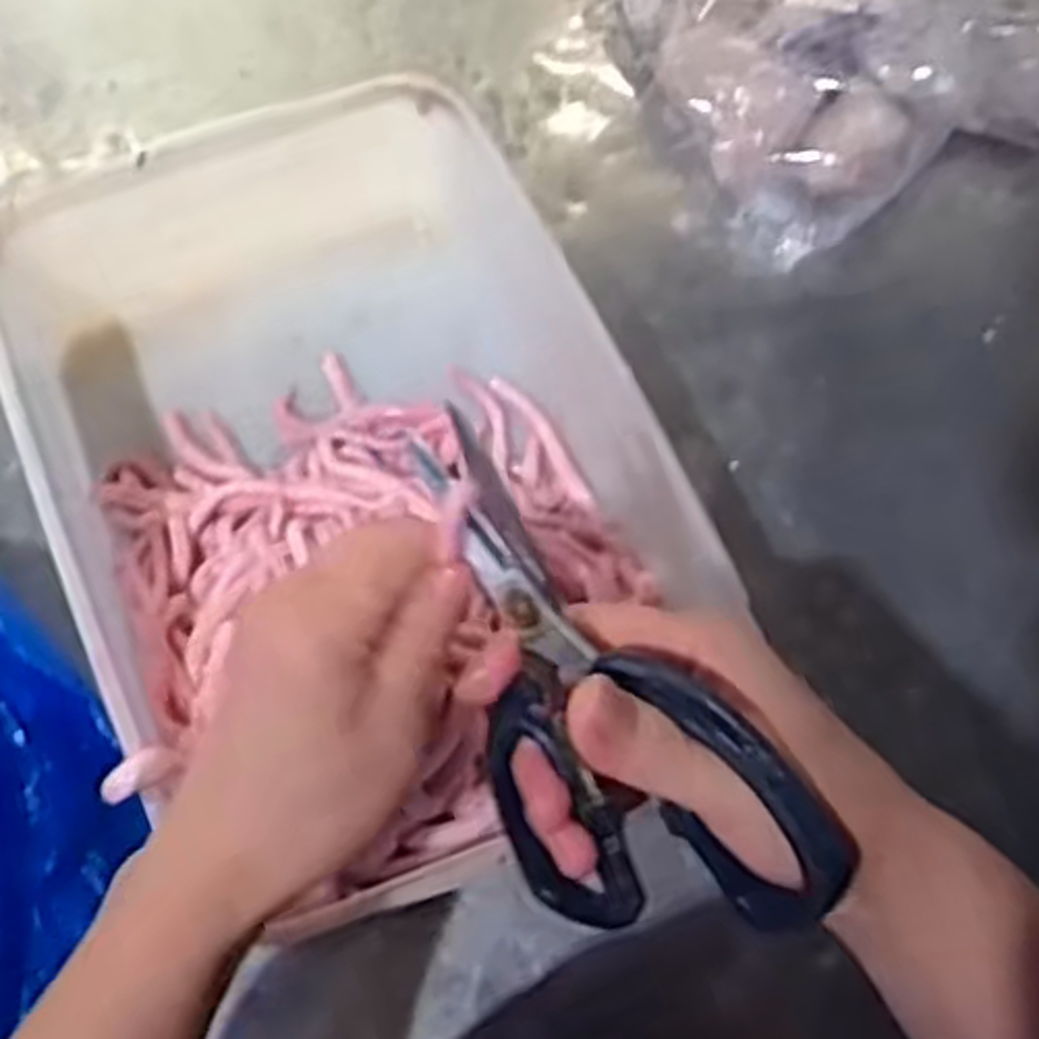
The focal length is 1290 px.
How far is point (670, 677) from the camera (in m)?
0.37
